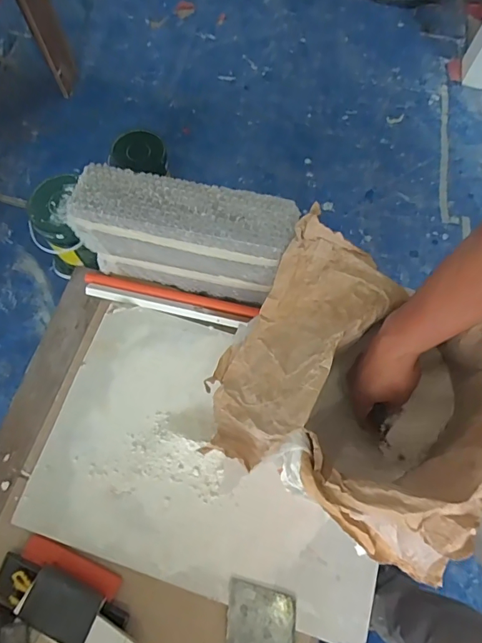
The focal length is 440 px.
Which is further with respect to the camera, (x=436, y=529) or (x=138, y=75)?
(x=138, y=75)

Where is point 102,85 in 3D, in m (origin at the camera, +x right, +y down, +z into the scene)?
(-0.581, -0.985, 1.796)

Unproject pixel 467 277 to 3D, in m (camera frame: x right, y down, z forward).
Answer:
(0.205, -0.040, 0.402)

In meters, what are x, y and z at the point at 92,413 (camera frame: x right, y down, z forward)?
(-0.256, 0.157, 0.757)

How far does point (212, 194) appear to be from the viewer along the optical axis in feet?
2.12

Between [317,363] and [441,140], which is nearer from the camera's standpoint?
[317,363]

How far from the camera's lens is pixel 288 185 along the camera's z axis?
5.273 ft

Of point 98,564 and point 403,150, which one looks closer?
point 98,564

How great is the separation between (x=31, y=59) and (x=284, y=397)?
2.19 metres

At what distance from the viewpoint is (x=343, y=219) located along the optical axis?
61.77 inches

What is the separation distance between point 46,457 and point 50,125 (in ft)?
4.65

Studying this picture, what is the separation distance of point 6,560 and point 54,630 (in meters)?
0.13

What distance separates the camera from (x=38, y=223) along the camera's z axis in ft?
3.39

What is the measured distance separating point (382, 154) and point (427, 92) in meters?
0.41

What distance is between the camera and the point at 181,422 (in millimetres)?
748

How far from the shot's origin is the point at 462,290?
1.346 ft

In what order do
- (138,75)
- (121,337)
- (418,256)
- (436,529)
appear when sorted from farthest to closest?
1. (138,75)
2. (418,256)
3. (121,337)
4. (436,529)

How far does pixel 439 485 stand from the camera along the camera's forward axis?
435mm

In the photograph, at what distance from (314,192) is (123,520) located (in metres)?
1.28

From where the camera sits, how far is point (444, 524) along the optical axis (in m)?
0.45

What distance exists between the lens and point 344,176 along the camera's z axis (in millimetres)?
1638

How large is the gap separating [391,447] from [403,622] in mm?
547

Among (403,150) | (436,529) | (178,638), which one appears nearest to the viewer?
(436,529)
